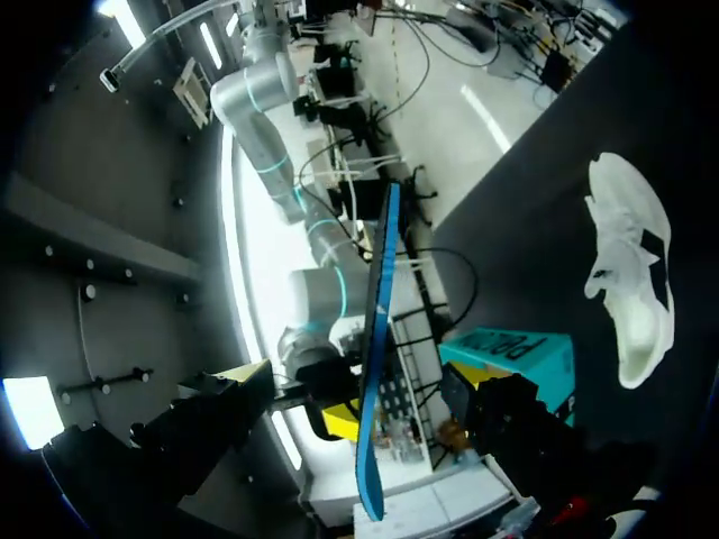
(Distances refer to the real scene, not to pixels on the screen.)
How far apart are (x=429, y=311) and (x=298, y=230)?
2.194m

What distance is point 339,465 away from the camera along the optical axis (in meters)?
2.867

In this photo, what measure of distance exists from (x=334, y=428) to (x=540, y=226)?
46.9 cm

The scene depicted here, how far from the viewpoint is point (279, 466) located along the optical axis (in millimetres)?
2523

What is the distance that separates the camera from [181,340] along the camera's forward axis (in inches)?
88.26

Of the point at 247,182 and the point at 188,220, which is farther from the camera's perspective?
the point at 247,182

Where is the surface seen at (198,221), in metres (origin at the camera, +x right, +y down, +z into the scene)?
(-2.438, -0.820, 2.881)

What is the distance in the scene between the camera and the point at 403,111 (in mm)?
2164

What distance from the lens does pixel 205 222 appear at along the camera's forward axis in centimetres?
289.8

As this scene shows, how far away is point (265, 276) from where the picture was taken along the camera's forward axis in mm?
3175

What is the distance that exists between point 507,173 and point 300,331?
0.512 meters

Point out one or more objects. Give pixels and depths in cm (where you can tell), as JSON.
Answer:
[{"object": "white shoe", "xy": [628, 281]}, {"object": "teal shoebox", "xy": [511, 348], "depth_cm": 40.9}, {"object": "dark insole", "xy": [373, 372]}]

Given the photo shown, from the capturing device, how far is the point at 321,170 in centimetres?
345.9

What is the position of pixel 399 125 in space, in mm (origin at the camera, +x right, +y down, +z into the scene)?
(462, -1830, 2422)

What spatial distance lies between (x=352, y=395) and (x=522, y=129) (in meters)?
1.441

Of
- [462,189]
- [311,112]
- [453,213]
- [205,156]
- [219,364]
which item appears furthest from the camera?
[205,156]

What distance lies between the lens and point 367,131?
9.935 ft

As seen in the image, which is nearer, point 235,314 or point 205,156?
point 235,314
